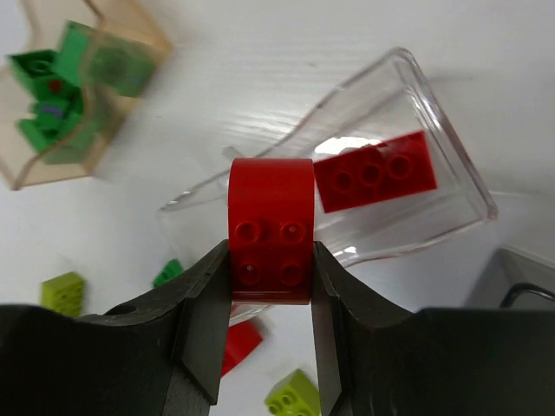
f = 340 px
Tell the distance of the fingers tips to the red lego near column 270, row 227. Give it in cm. About 2.6cm.
